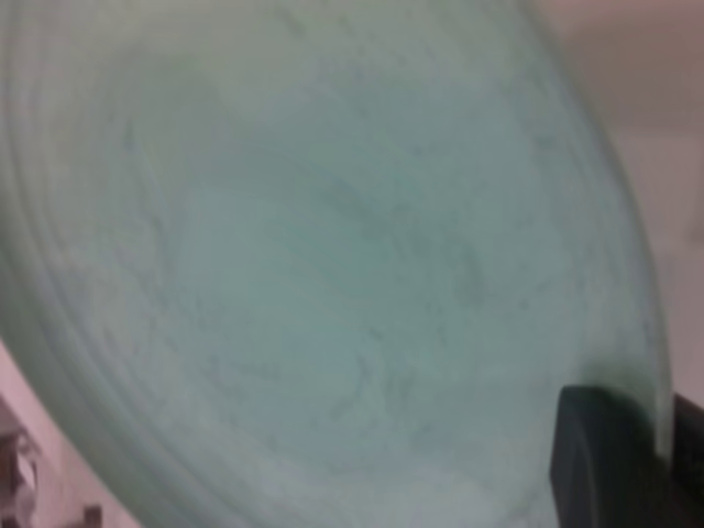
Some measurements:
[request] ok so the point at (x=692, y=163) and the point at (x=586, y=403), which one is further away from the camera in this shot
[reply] The point at (x=692, y=163).
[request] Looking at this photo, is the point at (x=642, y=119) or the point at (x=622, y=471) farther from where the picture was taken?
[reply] The point at (x=642, y=119).
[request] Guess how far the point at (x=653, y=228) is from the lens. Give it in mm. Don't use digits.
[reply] One hundred seventy-two millimetres.
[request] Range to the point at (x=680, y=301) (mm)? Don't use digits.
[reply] One hundred sixty-nine millimetres.
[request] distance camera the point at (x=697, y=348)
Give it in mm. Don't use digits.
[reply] One hundred sixty-seven millimetres.
